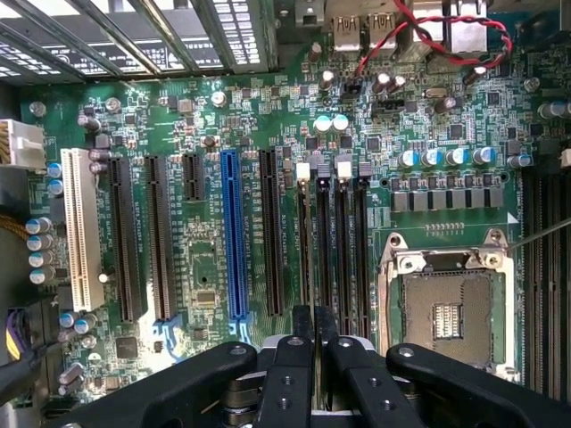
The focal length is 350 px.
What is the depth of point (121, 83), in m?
0.193
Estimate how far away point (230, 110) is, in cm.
19.4
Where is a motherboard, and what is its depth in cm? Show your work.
Pixel: (211, 204)
Endpoints: (37, 227), (522, 205)
Size in the image = √((522 - 37)² + (227 - 205)²) = 485 px
Physical size ≈ 26.9 cm
Distance = focal length × physical size / size in the image = 350 × 26.9 / 485 = 19.4 cm
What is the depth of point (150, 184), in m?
0.187
